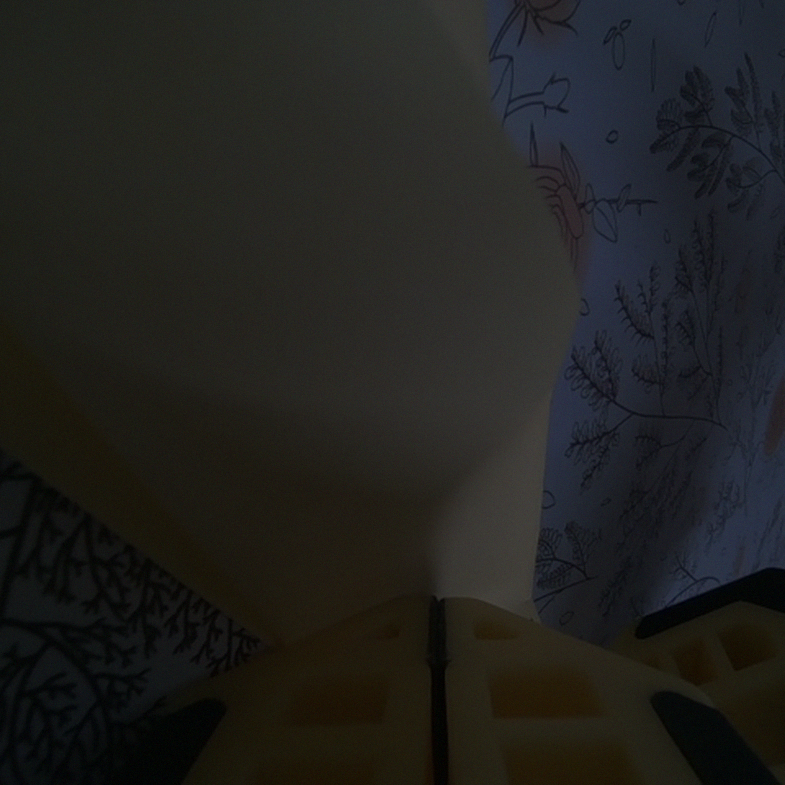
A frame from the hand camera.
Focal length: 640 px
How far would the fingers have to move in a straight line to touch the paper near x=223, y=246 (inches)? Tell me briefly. My estimate: 2.5in.
